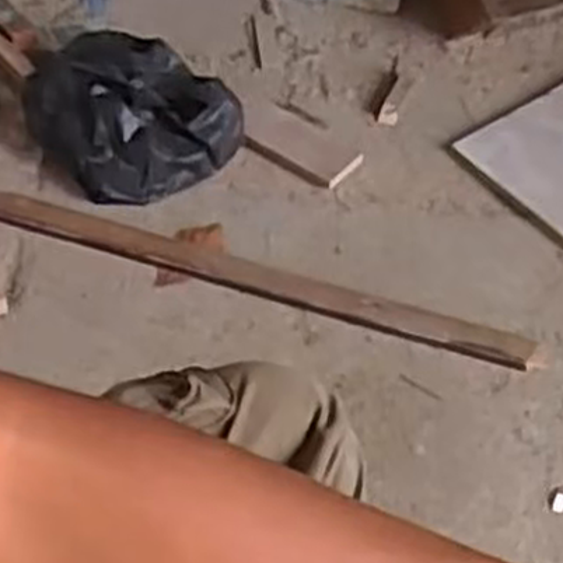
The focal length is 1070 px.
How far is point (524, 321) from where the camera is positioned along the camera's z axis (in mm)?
961

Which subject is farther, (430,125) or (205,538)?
(430,125)

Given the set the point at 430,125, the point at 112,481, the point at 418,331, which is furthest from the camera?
the point at 430,125

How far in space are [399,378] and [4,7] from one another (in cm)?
59.4

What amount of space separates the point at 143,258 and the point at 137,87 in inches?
6.20

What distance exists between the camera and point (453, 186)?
3.493 feet

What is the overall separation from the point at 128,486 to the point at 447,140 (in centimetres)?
82.6

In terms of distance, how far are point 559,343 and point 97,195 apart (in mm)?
450

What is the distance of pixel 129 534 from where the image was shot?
34.1 cm

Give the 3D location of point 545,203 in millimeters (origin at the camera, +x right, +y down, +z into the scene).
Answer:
(258, -76, 1044)

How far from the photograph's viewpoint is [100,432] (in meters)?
0.345

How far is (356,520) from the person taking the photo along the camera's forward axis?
1.211 feet

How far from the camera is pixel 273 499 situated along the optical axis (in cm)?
35.6

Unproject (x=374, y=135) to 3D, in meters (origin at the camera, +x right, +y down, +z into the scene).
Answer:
(0.097, -0.150, 1.120)

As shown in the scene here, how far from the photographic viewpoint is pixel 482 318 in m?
0.967

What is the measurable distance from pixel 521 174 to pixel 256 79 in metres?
0.300

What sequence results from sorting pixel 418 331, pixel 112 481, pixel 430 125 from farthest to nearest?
pixel 430 125
pixel 418 331
pixel 112 481

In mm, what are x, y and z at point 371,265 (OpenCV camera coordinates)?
(84, -15, 1001)

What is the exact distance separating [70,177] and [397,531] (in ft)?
2.442

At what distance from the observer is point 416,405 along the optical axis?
888 mm

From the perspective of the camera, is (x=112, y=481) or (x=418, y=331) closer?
(x=112, y=481)

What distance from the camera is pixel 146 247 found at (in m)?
0.983
